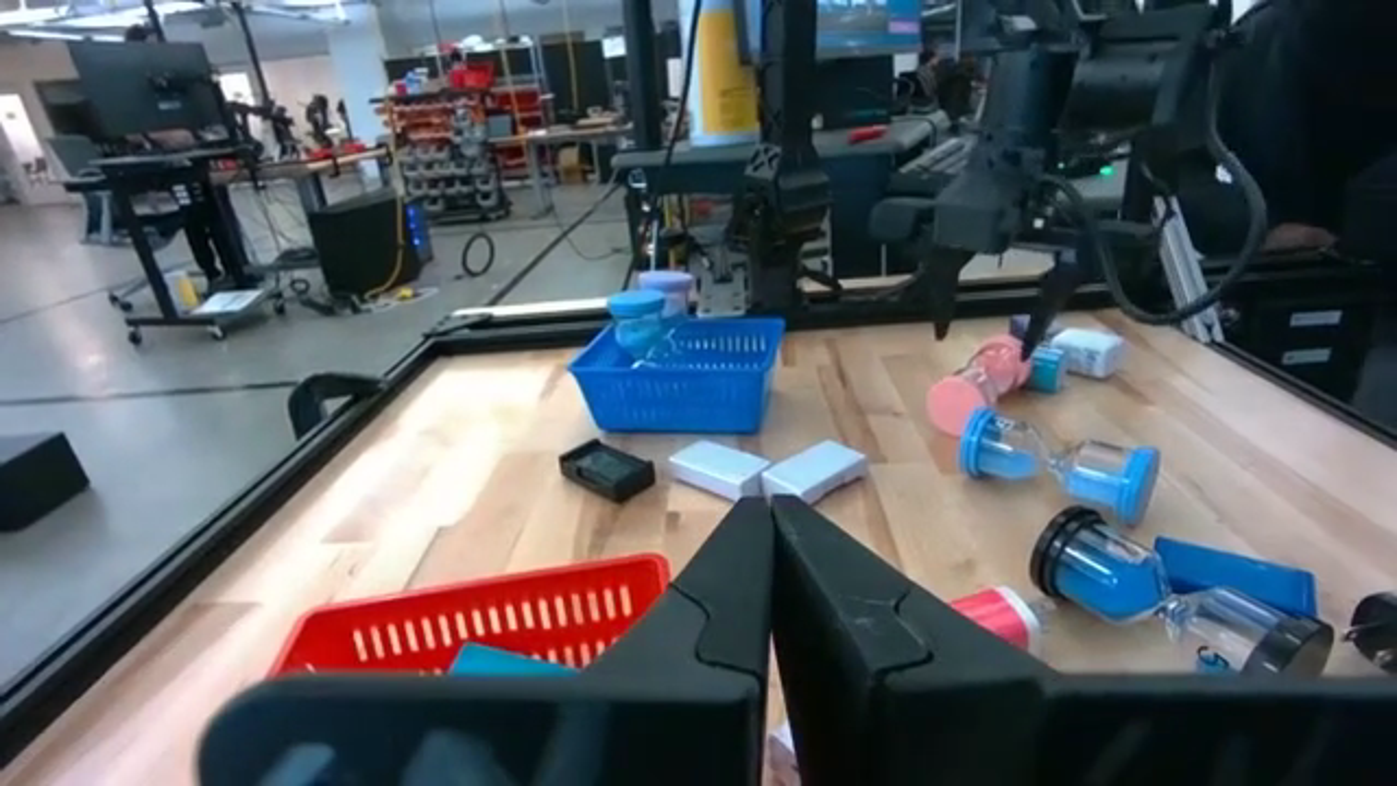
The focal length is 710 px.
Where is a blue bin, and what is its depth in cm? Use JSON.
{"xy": [695, 394], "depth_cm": 51.7}
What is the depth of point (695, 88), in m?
1.044
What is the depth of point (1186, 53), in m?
0.380
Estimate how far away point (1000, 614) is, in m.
0.294
